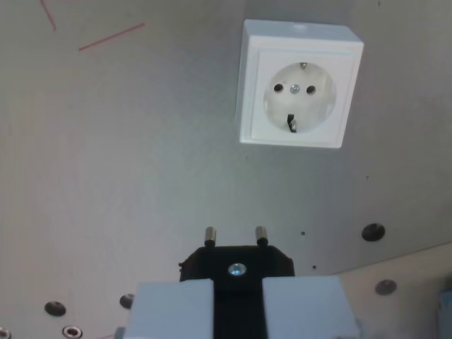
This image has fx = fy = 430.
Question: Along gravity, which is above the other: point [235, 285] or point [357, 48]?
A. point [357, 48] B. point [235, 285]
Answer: B. point [235, 285]

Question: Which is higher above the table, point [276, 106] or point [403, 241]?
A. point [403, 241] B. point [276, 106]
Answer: B. point [276, 106]

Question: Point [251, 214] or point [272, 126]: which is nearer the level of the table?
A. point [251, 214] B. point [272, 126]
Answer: A. point [251, 214]

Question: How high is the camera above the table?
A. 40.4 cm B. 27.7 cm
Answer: B. 27.7 cm

